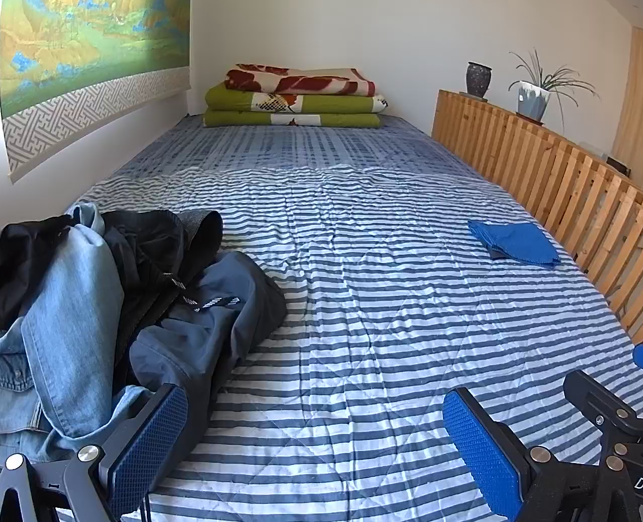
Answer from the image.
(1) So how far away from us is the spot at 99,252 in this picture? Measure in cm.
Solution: Around 31.6cm.
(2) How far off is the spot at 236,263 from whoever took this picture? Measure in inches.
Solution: The camera is 15.2in from the spot at 236,263.
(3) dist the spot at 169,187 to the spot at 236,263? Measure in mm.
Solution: Just about 528mm.
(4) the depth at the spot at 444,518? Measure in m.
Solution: Close to 0.204m.
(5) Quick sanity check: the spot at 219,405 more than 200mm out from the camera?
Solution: yes
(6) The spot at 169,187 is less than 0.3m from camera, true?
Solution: no
